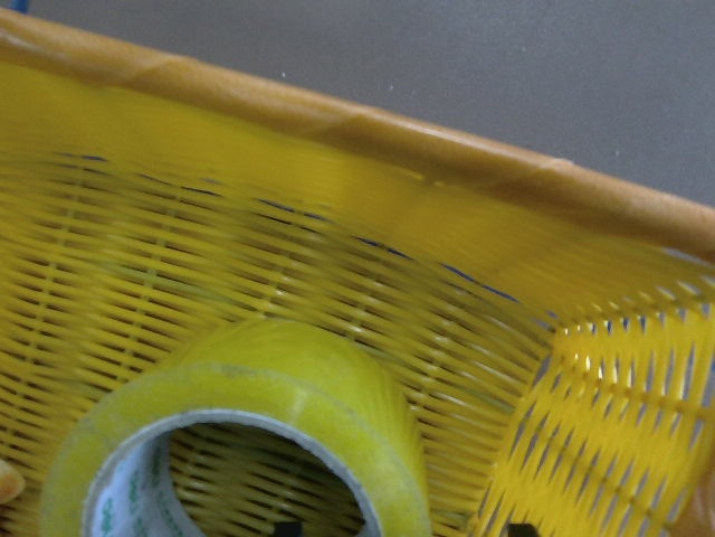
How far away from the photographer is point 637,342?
5.64 inches

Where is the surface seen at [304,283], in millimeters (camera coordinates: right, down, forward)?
(-19, 6, 179)

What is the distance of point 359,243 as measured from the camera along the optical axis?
17.4 cm

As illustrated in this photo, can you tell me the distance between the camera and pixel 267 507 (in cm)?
19.0

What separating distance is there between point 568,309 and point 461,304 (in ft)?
0.11

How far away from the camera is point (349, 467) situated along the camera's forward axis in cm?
13.0

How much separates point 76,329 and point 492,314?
0.15m

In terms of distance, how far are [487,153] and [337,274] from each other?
7.8cm

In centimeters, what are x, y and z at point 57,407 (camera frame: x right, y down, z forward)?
(-11.2, 5.3, 19.2)

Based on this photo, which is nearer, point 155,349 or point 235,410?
point 235,410

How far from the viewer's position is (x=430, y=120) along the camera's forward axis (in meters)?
0.18

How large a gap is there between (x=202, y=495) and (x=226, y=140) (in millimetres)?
131

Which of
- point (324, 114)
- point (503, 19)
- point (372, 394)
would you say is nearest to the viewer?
point (324, 114)

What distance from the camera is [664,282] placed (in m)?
0.13

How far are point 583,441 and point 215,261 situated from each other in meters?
0.13

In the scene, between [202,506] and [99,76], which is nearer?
[99,76]

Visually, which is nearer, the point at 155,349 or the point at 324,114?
the point at 324,114

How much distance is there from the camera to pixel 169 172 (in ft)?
0.57

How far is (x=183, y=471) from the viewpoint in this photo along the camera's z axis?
18.9cm

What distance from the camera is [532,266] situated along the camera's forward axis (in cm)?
14.9

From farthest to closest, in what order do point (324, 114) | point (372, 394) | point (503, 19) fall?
1. point (503, 19)
2. point (372, 394)
3. point (324, 114)

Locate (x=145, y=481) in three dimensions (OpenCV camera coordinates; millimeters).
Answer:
(-70, 71, 170)

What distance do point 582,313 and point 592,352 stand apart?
0.01 meters
